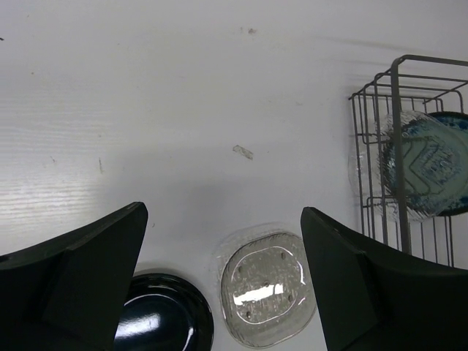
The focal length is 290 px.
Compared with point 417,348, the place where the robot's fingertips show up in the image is higher.
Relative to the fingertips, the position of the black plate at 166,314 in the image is lower.
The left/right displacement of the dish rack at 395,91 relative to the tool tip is 19.8 cm right.
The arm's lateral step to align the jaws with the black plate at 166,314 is 7.2 cm left.
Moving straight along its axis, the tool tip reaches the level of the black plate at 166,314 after 0.5 cm.
